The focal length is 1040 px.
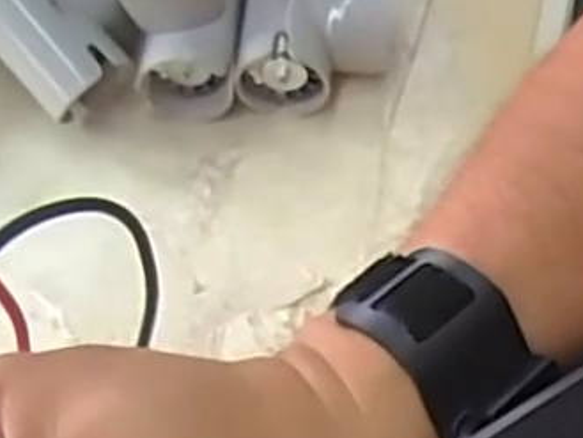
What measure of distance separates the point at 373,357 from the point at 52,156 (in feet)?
0.55

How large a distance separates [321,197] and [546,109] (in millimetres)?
92

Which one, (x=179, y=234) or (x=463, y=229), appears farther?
(x=179, y=234)

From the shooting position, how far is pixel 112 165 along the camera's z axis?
0.38m

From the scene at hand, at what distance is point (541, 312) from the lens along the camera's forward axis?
27.4 cm

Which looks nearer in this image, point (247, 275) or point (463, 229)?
point (463, 229)

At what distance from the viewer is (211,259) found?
0.35 meters

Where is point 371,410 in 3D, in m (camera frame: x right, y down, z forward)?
(0.019, 0.045, 0.250)

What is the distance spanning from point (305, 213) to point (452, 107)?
2.88 inches

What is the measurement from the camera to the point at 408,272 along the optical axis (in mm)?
276

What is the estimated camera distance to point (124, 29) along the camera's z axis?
386mm

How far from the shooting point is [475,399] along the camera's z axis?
260 mm

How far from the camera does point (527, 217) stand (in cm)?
28.2

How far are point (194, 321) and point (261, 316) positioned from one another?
0.071 feet

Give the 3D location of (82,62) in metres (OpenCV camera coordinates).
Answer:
(-0.072, -0.054, 0.361)

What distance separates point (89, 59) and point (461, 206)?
146 millimetres

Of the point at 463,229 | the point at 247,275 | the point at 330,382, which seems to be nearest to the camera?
the point at 330,382

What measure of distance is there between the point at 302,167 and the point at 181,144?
4.5 centimetres

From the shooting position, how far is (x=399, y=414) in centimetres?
25.3

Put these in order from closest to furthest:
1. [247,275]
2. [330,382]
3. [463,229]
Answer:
[330,382], [463,229], [247,275]

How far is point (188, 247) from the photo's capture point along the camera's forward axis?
35.7 centimetres

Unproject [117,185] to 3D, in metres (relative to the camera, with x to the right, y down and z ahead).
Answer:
(-0.061, -0.012, 0.372)

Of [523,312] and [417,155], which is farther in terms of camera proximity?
[417,155]
